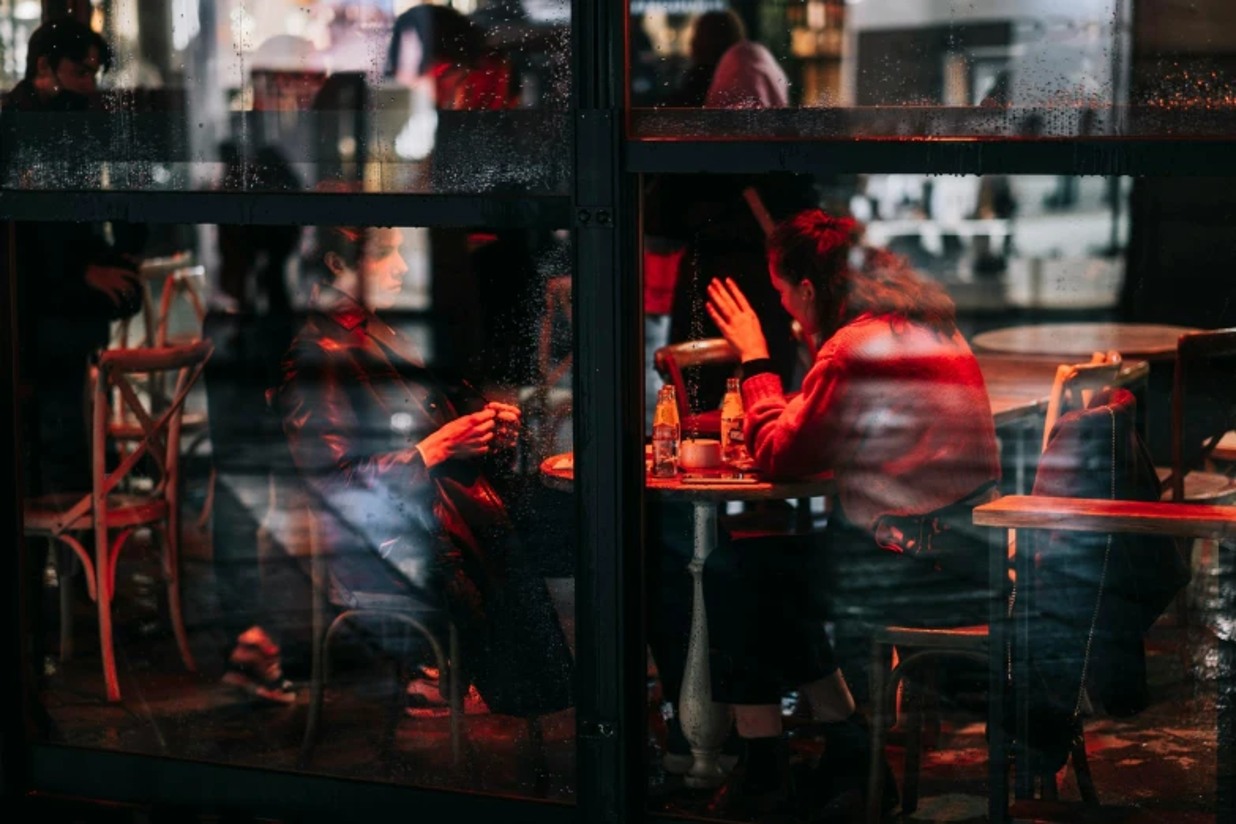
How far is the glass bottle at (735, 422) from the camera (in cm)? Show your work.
Endpoints: (730, 378), (735, 467)
Physical size ≈ 21.9 cm
Apparent size = sqrt((735 - 730)^2 + (467 - 378)^2) = 89 px
Focal length ≈ 1570 px
Distance from the camera = focal length * physical size / apparent size = 1570 * 21.9 / 89 = 386.3 cm
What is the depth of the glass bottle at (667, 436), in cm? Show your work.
Endpoints: (666, 384), (665, 478)
Physical size ≈ 22.2 cm
Apparent size = sqrt((666 - 665)^2 + (478 - 384)^2) = 94 px
Distance from the camera = focal length * physical size / apparent size = 1570 * 22.2 / 94 = 370.8 cm
